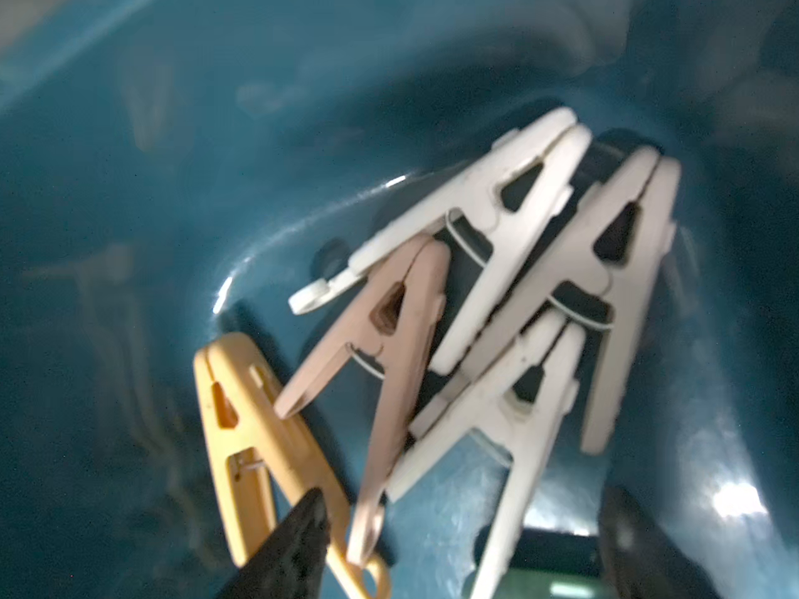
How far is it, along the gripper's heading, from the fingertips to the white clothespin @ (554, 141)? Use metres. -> Approximately 0.025 m
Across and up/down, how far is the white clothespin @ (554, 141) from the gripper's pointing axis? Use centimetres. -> Right: 1.9 cm, then up: 7.2 cm
